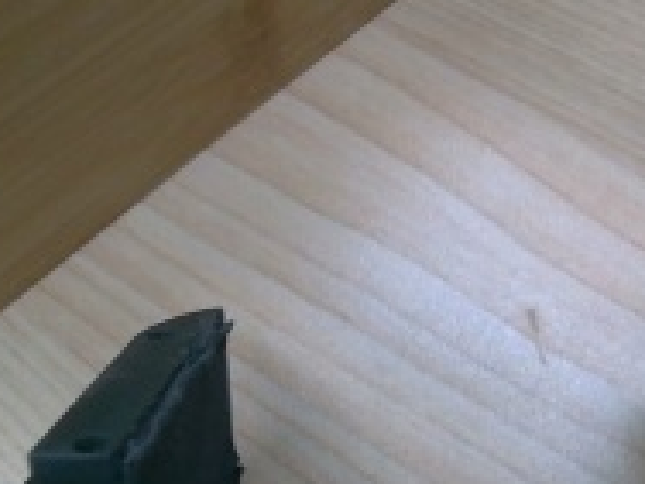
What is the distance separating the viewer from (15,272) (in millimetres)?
123

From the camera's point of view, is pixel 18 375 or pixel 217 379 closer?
pixel 217 379

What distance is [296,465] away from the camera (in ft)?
0.348

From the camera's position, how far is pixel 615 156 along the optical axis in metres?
0.132

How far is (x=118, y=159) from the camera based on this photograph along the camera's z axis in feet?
0.415

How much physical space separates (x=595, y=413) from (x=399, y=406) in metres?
0.029

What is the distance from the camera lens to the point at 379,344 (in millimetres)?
116

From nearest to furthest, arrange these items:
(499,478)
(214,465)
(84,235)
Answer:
(214,465) → (499,478) → (84,235)

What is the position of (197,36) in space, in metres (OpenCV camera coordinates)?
(-0.020, -0.033, 0.125)

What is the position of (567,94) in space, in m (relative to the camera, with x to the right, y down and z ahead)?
(0.047, -0.028, 0.141)

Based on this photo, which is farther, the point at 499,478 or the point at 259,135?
the point at 259,135

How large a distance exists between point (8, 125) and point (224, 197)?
0.037 m

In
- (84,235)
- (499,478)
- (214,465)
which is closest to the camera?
(214,465)

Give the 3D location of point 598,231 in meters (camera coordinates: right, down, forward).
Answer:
(0.047, -0.002, 0.123)

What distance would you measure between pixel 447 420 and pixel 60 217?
6.9 centimetres

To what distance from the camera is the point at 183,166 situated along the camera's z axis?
0.139m

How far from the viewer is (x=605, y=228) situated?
12.4 cm

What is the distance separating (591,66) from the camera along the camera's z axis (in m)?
0.144

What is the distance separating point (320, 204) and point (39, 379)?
0.174ft

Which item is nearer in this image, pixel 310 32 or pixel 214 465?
pixel 214 465

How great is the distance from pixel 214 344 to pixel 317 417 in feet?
0.104

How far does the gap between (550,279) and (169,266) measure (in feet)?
0.206

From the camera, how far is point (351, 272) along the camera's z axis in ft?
0.405
